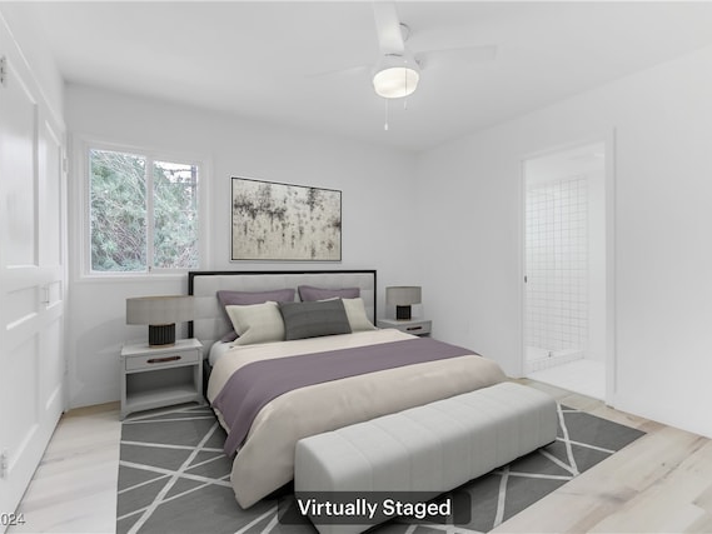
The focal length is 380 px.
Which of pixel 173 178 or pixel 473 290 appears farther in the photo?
pixel 473 290

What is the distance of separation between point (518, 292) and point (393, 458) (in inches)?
105

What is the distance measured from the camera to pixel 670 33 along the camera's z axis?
2.40m

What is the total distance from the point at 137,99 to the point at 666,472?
4.71 meters

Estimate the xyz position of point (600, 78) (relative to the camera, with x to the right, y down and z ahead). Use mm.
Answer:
(1937, -1501, 2995)

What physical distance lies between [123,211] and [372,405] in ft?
9.12

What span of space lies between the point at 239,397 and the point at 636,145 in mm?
3448

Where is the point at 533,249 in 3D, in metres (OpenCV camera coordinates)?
(2.56, -0.25, 5.43)

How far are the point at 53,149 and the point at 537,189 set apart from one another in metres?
5.46

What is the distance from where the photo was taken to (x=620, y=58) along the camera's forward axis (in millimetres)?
2691

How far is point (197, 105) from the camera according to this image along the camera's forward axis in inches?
137

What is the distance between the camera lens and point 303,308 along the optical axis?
336 cm

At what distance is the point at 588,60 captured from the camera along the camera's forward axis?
2722 millimetres

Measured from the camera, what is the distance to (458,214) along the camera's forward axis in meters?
4.47

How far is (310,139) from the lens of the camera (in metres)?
4.22

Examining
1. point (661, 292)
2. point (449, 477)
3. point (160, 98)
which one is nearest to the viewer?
point (449, 477)

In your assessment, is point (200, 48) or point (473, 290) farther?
point (473, 290)

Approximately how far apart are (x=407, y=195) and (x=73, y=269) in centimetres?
369

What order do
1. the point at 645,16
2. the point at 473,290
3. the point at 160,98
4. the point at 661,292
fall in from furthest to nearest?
the point at 473,290, the point at 160,98, the point at 661,292, the point at 645,16

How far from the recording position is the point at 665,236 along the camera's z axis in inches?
110

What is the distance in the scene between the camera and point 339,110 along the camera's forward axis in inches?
142

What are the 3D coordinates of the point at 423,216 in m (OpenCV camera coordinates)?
(0.89, -0.66, 4.97)

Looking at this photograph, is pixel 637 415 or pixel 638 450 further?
pixel 637 415
